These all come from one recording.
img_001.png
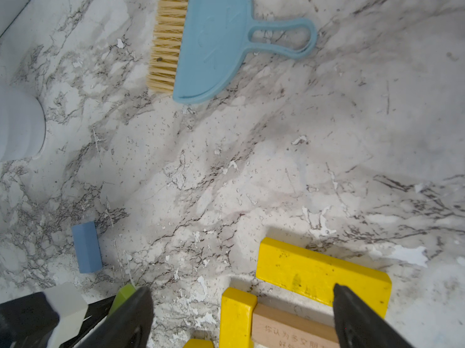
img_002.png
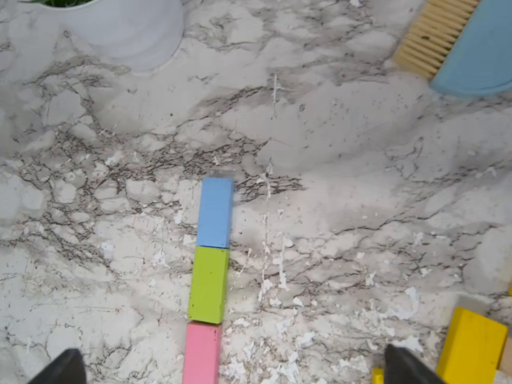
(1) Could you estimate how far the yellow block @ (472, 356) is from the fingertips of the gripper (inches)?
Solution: 9.3
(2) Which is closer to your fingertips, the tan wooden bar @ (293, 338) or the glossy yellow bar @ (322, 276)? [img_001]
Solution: glossy yellow bar
